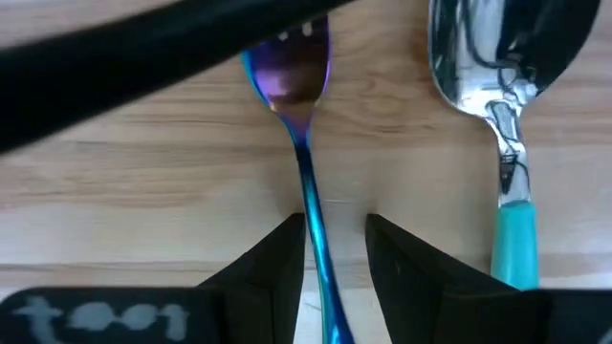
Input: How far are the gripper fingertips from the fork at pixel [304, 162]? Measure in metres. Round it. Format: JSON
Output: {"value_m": 0.03}
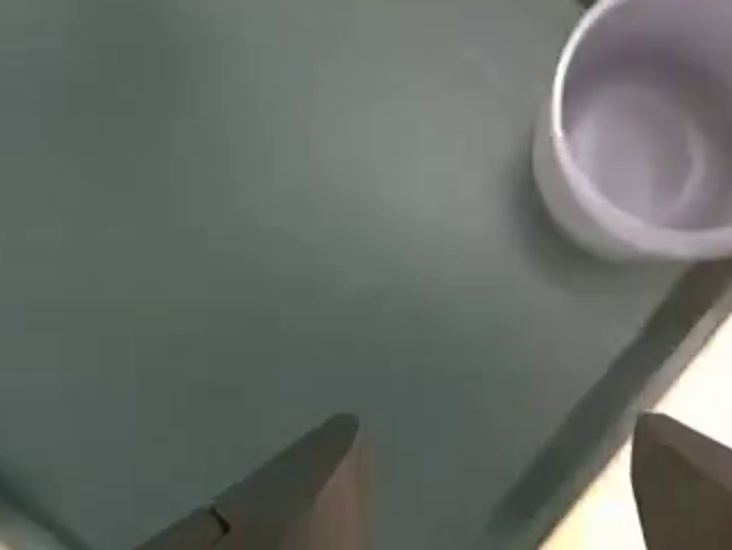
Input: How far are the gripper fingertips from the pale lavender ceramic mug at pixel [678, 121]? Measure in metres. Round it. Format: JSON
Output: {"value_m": 0.25}
